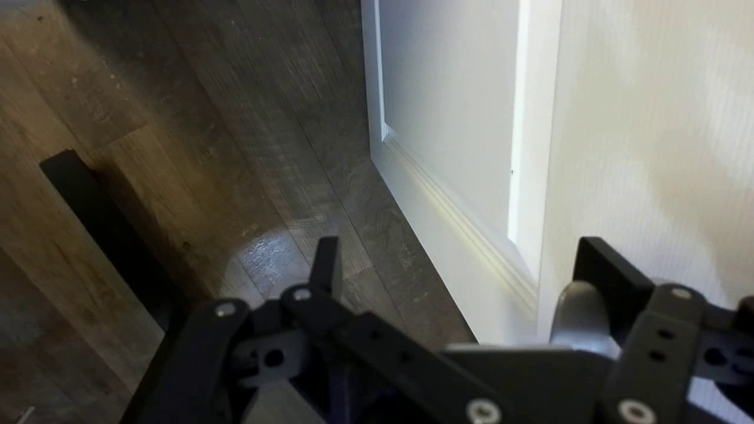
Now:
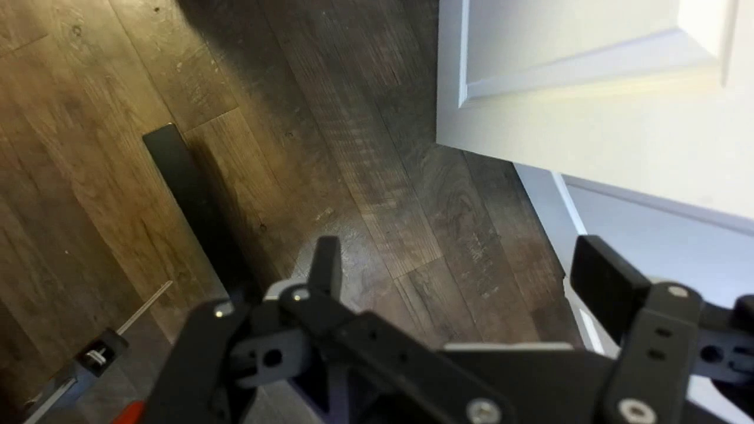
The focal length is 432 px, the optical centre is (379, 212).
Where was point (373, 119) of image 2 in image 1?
[295, 134]
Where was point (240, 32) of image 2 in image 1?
[140, 43]
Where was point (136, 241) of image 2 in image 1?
[51, 263]
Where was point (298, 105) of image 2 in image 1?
[212, 121]
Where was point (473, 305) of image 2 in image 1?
[403, 310]
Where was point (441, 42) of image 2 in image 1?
[362, 54]
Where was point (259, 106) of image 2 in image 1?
[170, 123]
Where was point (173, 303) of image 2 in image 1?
[99, 320]
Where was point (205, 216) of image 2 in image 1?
[119, 243]
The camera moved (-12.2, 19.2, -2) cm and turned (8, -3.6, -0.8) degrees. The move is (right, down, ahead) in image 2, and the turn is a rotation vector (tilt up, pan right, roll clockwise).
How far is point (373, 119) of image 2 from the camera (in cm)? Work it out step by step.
In image 1: (295, 134)
Lens distortion: small
With the camera's turn undone = (295, 134) rotated by (-8, 3.6, 0.8) degrees = (325, 195)
Shift in y = 195 - 119 = 76 px
Pixels from centre = 195 - 212 = -17 px
Depth = (focal length × move down - pixels from centre × move ahead) / shift = (432 × 19.2 - (-17) × (-2)) / 76 = (8294.4 - 34) / 76 = 8260.4 / 76 = 108.7 cm
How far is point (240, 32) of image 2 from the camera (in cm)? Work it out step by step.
In image 1: (140, 43)
Lens distortion: small
With the camera's turn undone = (140, 43) rotated by (-8, 3.6, 0.8) degrees = (185, 111)
Shift in y = 111 - 32 = 79 px
Pixels from centre = 111 - 212 = -101 px
Depth = (focal length × move down - pixels from centre × move ahead) / shift = (432 × 19.2 - (-101) × (-2)) / 79 = (8294.4 - 202) / 79 = 8092.4 / 79 = 102.4 cm
